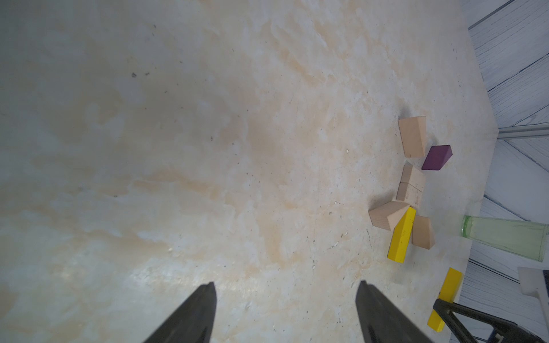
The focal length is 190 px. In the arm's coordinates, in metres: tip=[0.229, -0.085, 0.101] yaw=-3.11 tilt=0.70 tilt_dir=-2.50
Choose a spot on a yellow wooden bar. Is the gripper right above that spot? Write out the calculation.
Yellow wooden bar: at (403, 229)
Going straight down, the gripper lands at: (221, 232)
Offset right in the image ≈ 0.289 m
Offset up in the image ≈ -0.047 m
Image right, in the arm's axes = (cos(yaw), sin(yaw)) = (cos(-3.11), sin(-3.11)) = (-1.000, -0.032)
Image up, in the arm's axes = (-sin(yaw), cos(yaw)) = (0.032, -1.000)
Move = offset right · image right + offset up · image up = 0.289 · (-1.000, -0.032) + (-0.047) · (0.032, -1.000) = (-0.291, 0.038) m
Target = tip + move = (0.229, -0.085) + (-0.291, 0.038) = (-0.062, -0.047) m
Length of the move = √((-0.291)² + 0.038²) = 0.293 m
Lined up (within 0.02 m)? 0.293 ≥ 0.02, so no
